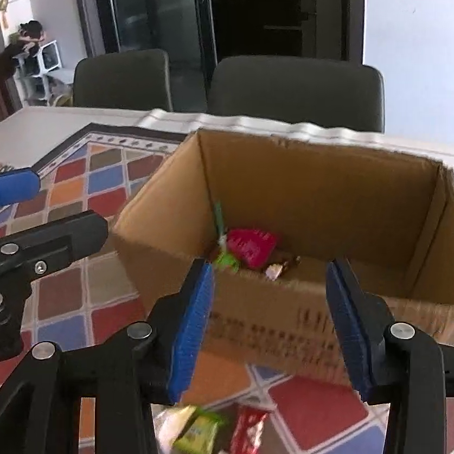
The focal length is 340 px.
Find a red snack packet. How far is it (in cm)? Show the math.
Pixel: (251, 245)
Edges: (227, 234), (269, 255)
Apparent size = √((269 - 227)² + (255 - 234)²) = 47 px
Physical size ≈ 4.9 cm
Depth = focal length · physical size / apparent size = 340 · 4.9 / 47 = 35.4 cm
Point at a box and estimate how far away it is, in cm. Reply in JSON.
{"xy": [387, 211], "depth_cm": 29.4}
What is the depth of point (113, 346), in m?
0.068
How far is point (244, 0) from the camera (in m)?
2.646
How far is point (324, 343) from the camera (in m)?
0.193
